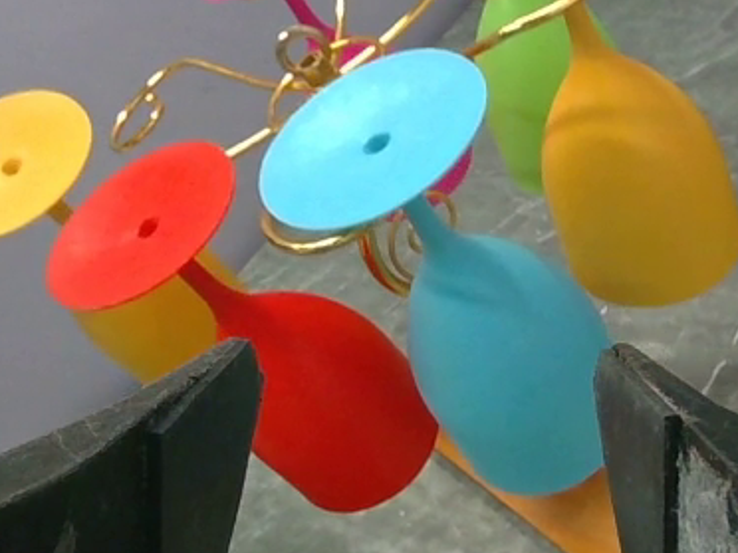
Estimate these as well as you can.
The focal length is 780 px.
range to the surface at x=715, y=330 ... 51.6 centimetres.
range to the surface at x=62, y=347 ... 77.7 centimetres.
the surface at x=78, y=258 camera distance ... 28.3 centimetres.
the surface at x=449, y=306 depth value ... 27.2 centimetres.
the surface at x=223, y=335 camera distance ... 32.2 centimetres.
